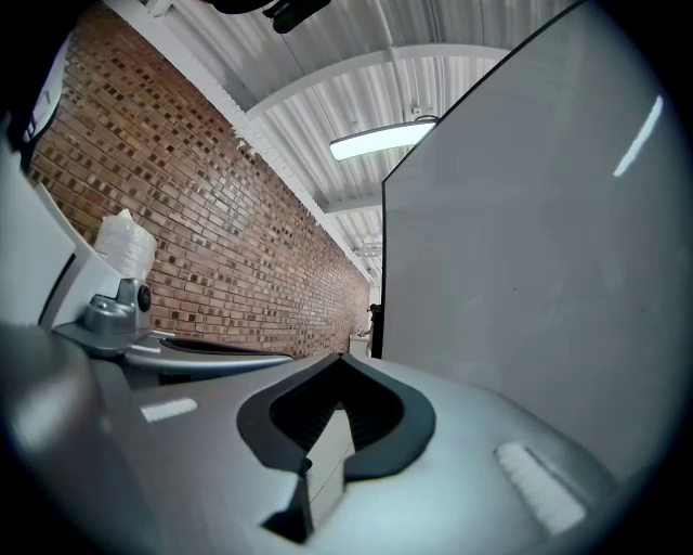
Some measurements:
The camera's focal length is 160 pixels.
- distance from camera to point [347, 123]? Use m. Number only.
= 1.38
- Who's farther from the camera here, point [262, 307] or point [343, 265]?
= point [343, 265]
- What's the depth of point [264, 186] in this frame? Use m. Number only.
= 1.36
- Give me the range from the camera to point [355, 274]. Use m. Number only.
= 3.87
